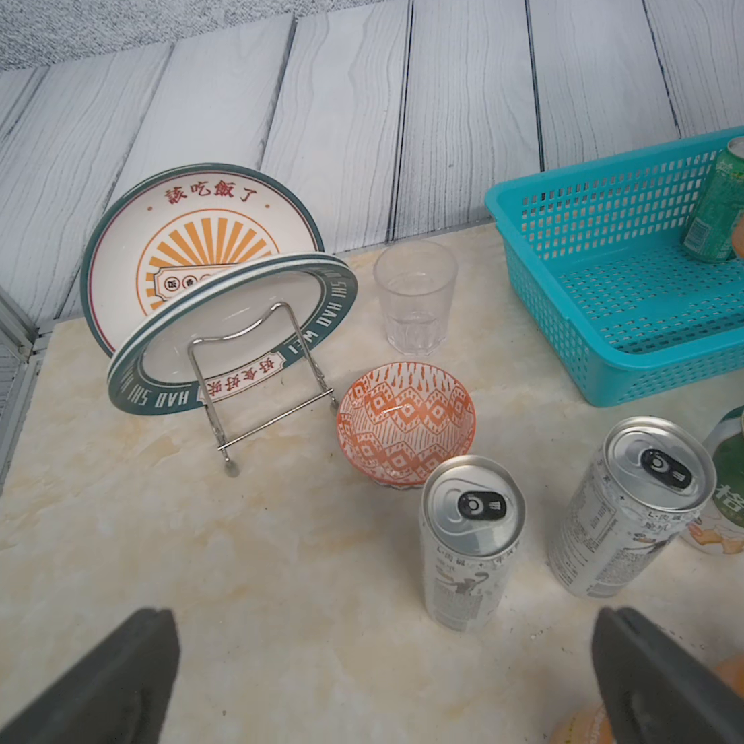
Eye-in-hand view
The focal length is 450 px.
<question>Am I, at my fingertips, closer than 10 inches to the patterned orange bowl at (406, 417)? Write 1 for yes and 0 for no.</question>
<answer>0</answer>
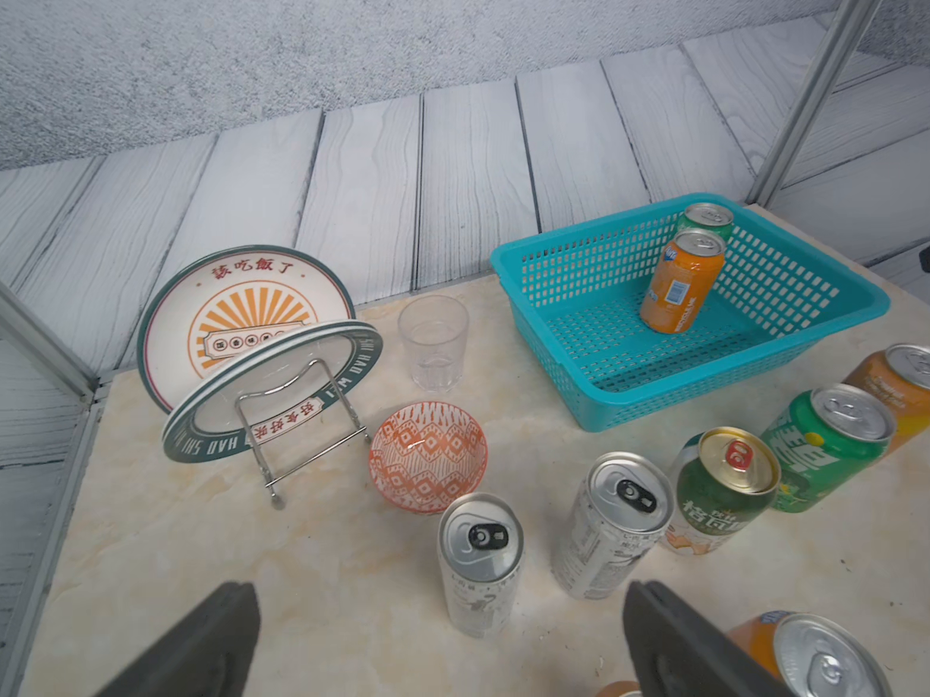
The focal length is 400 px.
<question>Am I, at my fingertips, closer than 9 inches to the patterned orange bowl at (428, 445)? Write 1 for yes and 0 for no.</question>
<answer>0</answer>
